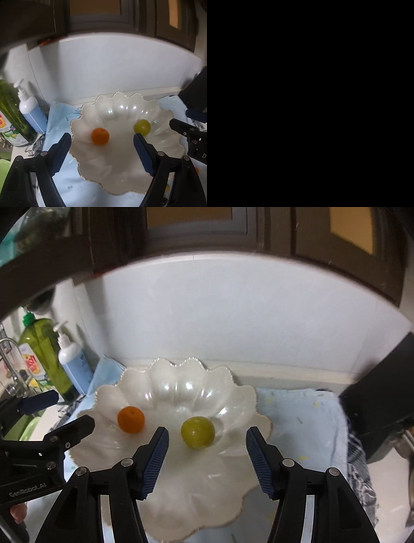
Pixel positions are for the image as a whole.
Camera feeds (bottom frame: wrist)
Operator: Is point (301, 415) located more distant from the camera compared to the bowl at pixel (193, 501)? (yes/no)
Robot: yes
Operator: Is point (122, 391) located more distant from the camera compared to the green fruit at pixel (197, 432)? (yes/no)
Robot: yes
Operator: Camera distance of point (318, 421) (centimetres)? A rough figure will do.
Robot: Depth: 24 cm.
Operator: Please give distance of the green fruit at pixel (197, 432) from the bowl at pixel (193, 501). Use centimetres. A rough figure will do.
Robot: 9 cm
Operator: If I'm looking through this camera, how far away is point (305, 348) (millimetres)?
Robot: Depth: 264 mm.
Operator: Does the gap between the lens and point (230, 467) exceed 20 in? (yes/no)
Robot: no
